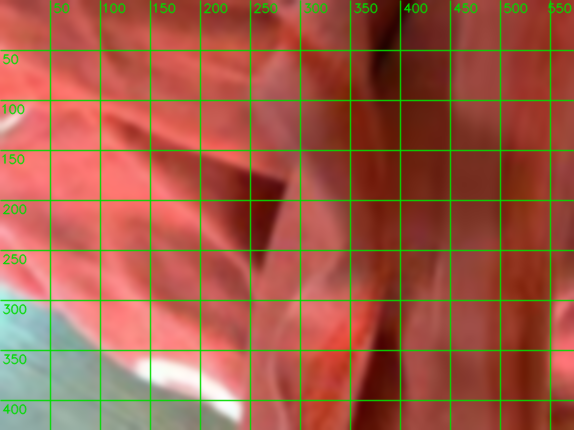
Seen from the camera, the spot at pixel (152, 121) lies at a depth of sixteen centimetres.
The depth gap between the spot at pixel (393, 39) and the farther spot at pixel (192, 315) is five centimetres.
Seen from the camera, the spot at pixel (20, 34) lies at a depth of sixteen centimetres.
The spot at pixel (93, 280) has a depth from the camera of eighteen centimetres.
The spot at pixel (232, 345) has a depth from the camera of seventeen centimetres.
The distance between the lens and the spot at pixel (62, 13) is fifteen centimetres.
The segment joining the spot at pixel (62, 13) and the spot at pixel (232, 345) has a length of eight centimetres.
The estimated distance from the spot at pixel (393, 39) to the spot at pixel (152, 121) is six centimetres.
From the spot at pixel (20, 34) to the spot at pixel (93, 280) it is six centimetres.
